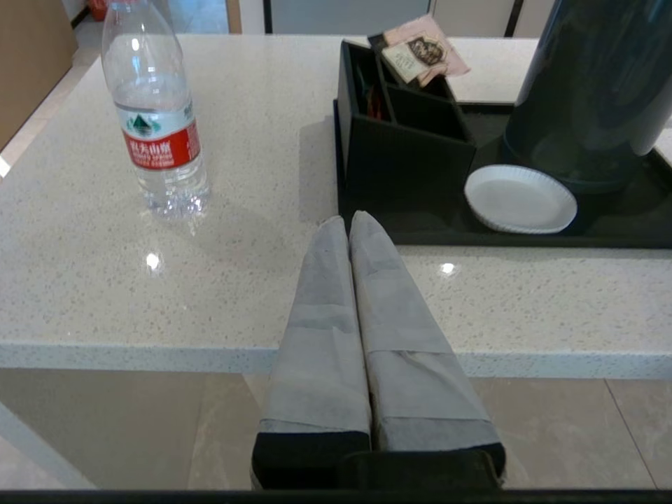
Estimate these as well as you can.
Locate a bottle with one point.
[157, 120]
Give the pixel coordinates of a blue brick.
I don't see a blue brick.
